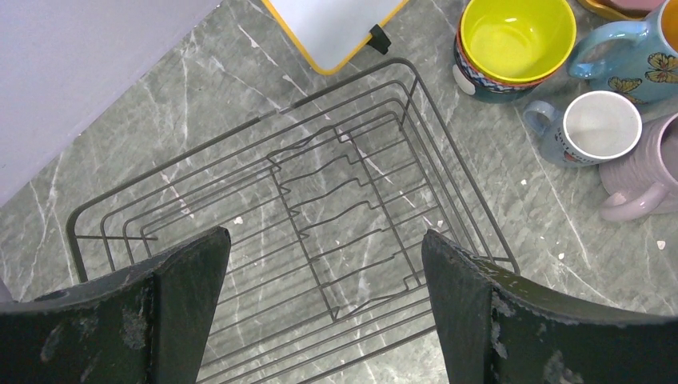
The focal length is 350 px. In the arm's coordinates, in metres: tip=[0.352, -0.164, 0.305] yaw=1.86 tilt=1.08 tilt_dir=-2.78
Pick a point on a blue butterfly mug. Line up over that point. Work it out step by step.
Blue butterfly mug: pixel (634, 72)
Where the gripper would land: (365, 252)
Gap right in the picture ≈ 0.280 m
Gap up in the picture ≈ 0.179 m
Picture right, in the arm's axes = (cos(yaw), sin(yaw)) = (cos(1.86), sin(1.86)) = (-0.285, 0.958)
Picture up, in the arm's axes = (-sin(yaw), cos(yaw)) = (-0.958, -0.285)
Move = gap right × picture right + gap up × picture up = 0.280 × (-0.285, 0.958) + 0.179 × (-0.958, -0.285) = (-0.251, 0.217) m
New position = tip + move = (0.352, -0.164) + (-0.251, 0.217) = (0.101, 0.053) m
Distance to move = √((-0.251)² + 0.217²) = 0.332 m
Lined up already (within 0.02 m)? 0.332 ≥ 0.02, so no
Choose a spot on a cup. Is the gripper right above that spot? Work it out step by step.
Cup: pixel (589, 134)
Where the gripper would land: (365, 252)
Gap right in the picture ≈ 0.257 m
Gap up in the picture ≈ 0.131 m
Picture right, in the arm's axes = (cos(yaw), sin(yaw)) = (cos(1.86), sin(1.86)) = (-0.285, 0.958)
Picture up, in the arm's axes = (-sin(yaw), cos(yaw)) = (-0.958, -0.285)
Move = gap right × picture right + gap up × picture up = 0.257 × (-0.285, 0.958) + 0.131 × (-0.958, -0.285) = (-0.199, 0.209) m
New position = tip + move = (0.352, -0.164) + (-0.199, 0.209) = (0.153, 0.045) m
Distance to move = √((-0.199)² + 0.209²) = 0.289 m
Lined up (within 0.02 m)? 0.289 ≥ 0.02, so no
